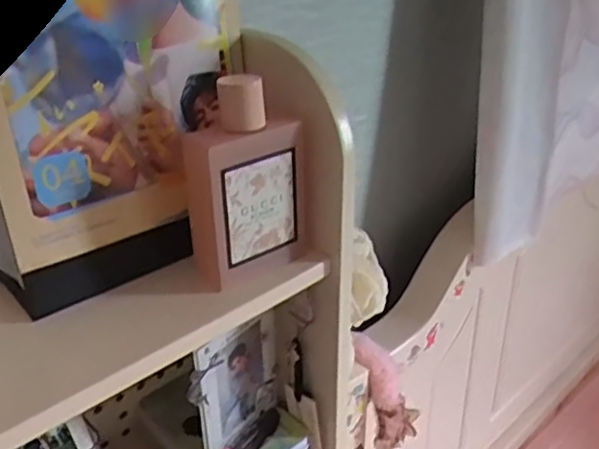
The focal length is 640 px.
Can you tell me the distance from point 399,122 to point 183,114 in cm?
47.4

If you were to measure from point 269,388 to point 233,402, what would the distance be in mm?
39

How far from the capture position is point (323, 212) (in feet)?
1.395

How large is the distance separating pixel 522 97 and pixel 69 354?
576mm

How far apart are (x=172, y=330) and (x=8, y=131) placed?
155 millimetres

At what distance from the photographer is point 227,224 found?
388 millimetres

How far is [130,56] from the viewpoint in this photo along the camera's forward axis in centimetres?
37.1

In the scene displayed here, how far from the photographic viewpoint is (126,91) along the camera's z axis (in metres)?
0.375

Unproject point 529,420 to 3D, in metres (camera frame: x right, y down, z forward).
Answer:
(0.393, 0.336, 1.091)

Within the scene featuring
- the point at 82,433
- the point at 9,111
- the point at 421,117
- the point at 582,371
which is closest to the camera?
the point at 9,111

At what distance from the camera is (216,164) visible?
364mm

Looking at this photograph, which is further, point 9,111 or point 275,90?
point 275,90

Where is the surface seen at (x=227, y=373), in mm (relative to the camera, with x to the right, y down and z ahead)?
(-52, 108, 463)

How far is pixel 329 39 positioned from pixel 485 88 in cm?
21.5

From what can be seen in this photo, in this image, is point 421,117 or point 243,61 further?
point 421,117

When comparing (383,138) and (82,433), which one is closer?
(82,433)

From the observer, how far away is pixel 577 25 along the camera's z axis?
766 millimetres

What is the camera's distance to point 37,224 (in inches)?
14.25

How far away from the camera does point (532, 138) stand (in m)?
0.776

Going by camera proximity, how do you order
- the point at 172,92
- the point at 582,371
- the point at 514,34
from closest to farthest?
the point at 172,92, the point at 514,34, the point at 582,371

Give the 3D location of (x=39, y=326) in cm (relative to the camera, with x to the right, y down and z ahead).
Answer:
(-15.9, 6.3, 39.1)

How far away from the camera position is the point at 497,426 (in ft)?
3.327

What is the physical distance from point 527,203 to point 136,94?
594mm
